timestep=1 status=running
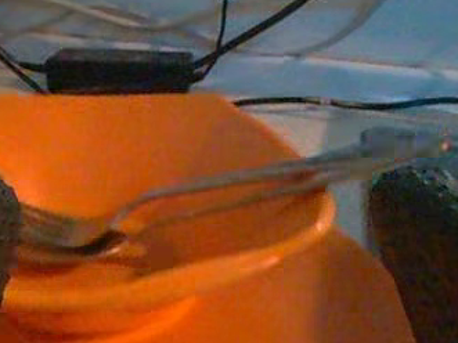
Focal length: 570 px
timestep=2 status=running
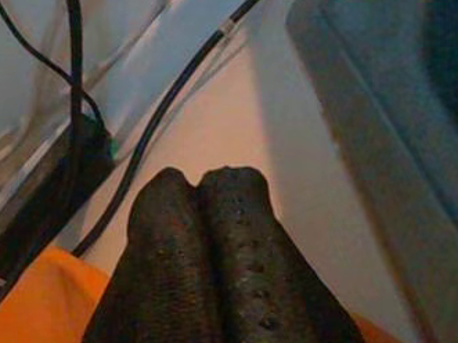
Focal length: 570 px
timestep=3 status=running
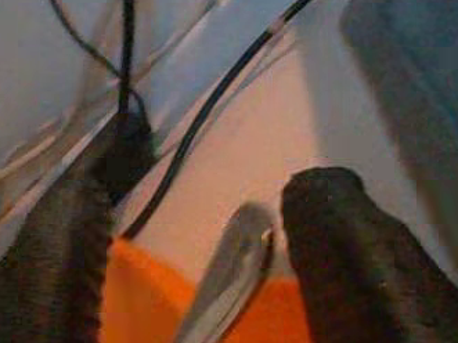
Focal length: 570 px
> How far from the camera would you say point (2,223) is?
That's 46.7 cm.
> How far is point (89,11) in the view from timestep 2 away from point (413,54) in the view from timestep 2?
Best guess: 22.1 cm.
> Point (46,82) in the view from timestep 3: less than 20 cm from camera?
nope
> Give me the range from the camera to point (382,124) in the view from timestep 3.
It's 22.7 cm away.
